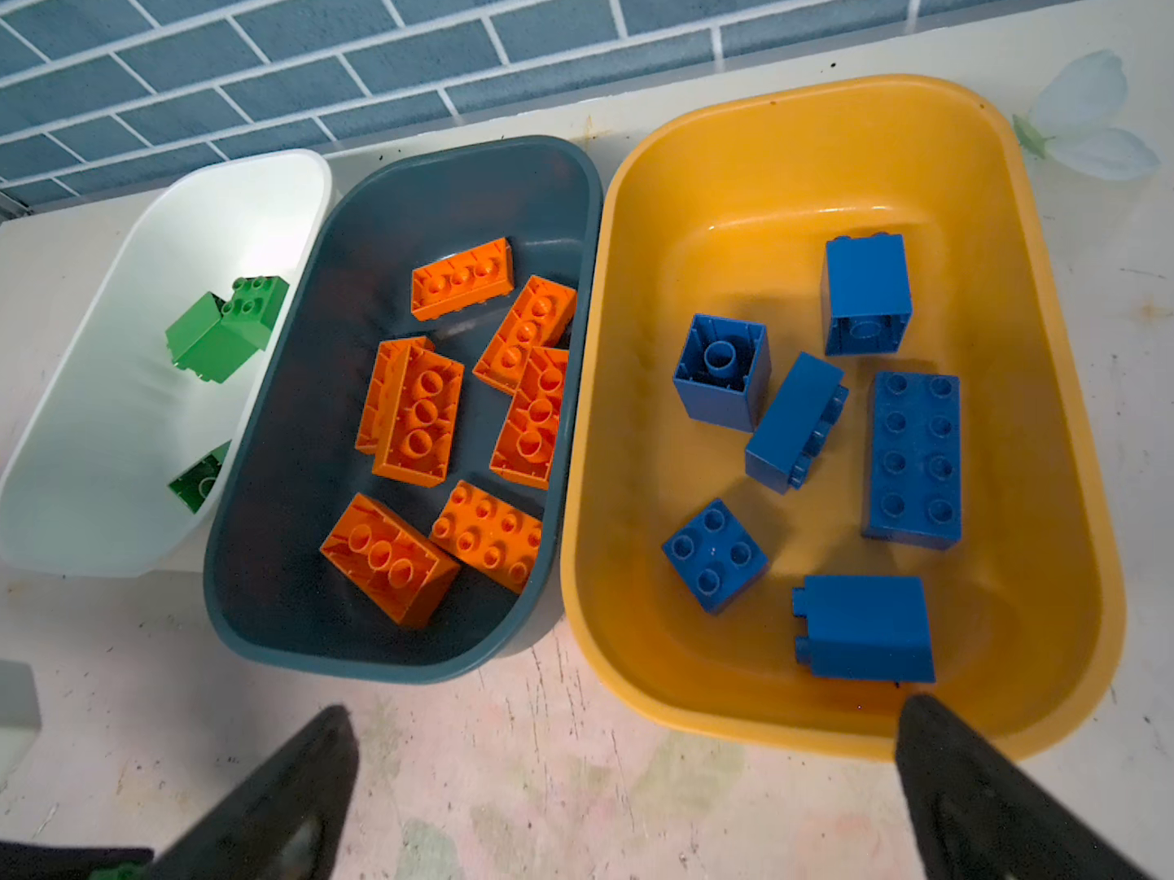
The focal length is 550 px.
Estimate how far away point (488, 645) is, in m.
0.19
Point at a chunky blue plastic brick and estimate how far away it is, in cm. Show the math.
Pixel: (913, 511)
Endpoints: (910, 544), (923, 374)
Span in the image = √((923 − 910)² + (544 − 374)²) = 170 px
Real span ≈ 6.6 cm
Depth = focal length × real span ÷ span in the image = 550 × 6.6 ÷ 170 = 21.4 cm
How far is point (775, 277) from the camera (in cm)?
28.8
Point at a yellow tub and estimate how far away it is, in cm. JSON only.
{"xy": [766, 176], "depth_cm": 28.1}
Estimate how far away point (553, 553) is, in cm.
19.8
